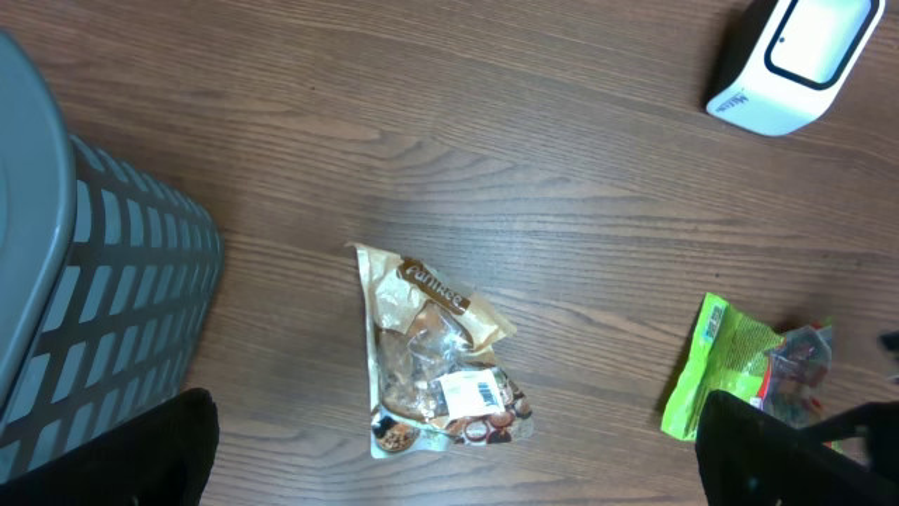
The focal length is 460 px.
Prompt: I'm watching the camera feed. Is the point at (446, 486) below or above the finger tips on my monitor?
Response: below

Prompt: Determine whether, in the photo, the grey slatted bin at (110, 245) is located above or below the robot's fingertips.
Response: above

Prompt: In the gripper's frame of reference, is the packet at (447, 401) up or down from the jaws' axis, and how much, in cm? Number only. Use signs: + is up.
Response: -21.3

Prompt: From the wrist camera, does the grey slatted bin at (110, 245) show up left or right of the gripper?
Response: left

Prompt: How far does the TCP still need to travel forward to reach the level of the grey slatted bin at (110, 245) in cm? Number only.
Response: 11.9

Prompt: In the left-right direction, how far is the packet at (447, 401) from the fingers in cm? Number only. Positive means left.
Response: 0.4

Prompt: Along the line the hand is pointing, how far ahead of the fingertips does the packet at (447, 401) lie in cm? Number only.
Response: 22.6

